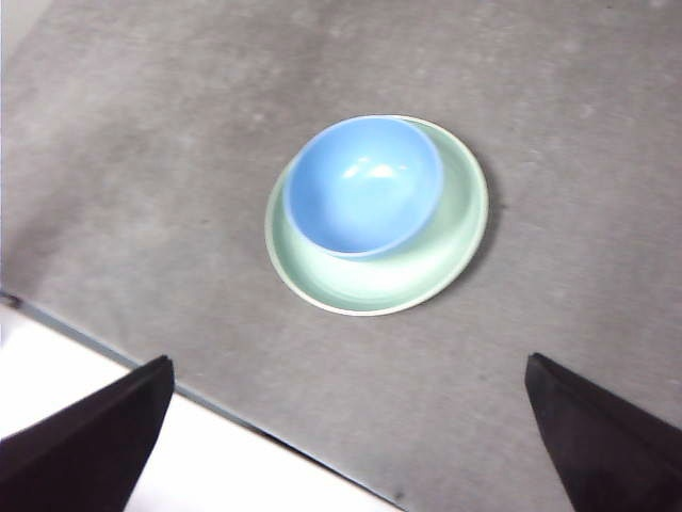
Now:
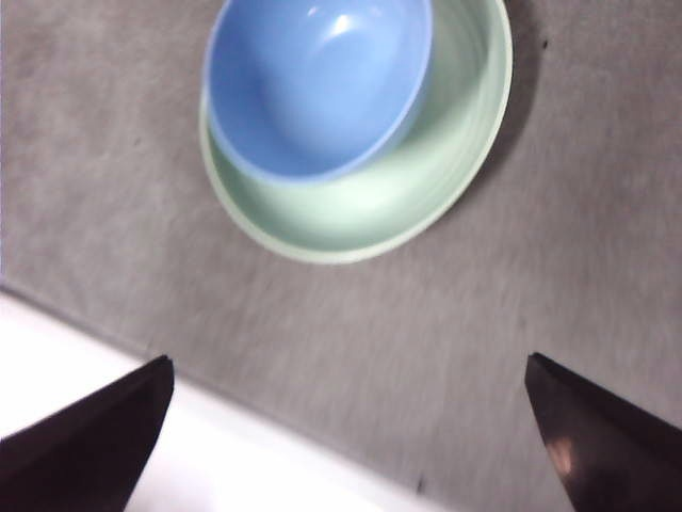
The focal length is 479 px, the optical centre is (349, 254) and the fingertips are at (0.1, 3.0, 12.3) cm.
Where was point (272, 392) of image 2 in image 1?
[282, 417]
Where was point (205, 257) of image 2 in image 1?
[245, 310]
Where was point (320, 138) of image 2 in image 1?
[352, 235]
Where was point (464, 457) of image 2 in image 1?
[435, 475]
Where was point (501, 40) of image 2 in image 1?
[478, 198]
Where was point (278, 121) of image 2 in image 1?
[324, 219]
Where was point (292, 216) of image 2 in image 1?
[320, 282]
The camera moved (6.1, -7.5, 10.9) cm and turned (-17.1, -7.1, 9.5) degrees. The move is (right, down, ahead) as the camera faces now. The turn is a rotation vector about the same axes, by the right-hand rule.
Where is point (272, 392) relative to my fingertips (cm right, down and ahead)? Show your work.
In image 1: (282, 417)
Lens distortion: small
Without the rotation = (282, 417) rotated by (17.1, 7.1, -9.5) degrees = (359, 271)
Disparity in y = 271 - 392 = -121 px
Pixels from centre = 271 - 254 = 17 px
Depth = (focal length × move down - pixels from centre × move ahead) / disparity = (479 × (-7.5) - 17 × 10.9) / (-121) = (-3592.5 - 185.3) / (-121) = -3777.8 / (-121) = 31.2 cm
Right of the camera = (x - centre x) × depth / focal length = (272 - 349) × 31.2 / 479 = -5.0 cm
Down from the camera = (y - centre y) × depth / focal length = (392 - 254) × 31.2 / 479 = 9.0 cm
From the fingertips = (right, down, depth) - fingertips = (-5.0, 9.0, 31.2) - (0.1, 3.0, 12.3) = (-5.1, 6.0, 18.9) cm
If I closed now, would that point be between the fingertips? no
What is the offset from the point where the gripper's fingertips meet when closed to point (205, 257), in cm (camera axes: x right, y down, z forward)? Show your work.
In image 1: (245, 310)
Lens distortion: small
Without the rotation = (245, 310) rotated by (17.1, 7.1, -9.5) degrees = (304, 178)
Disparity in x = 304 - 205 = 99 px
Pixels from centre = 304 - 349 = -45 px
Depth = (focal length × move right - pixels from centre × move ahead) / disparity = (479 × 6.1 - (-45) × 10.9) / 99 = (2921.9 - (-490.5)) / 99 = 3412.4 / 99 = 34.5 cm
Right of the camera = (x - centre x) × depth / focal length = (205 - 349) × 34.5 / 479 = -10.4 cm
Down from the camera = (y - centre y) × depth / focal length = (257 - 254) × 34.5 / 479 = 0.2 cm
From the fingertips = (right, down, depth) - fingertips = (-10.4, 0.2, 34.5) - (0.1, 3.0, 12.3) = (-10.5, -2.8, 22.2) cm
If I closed now, would that point be between the fingertips? no
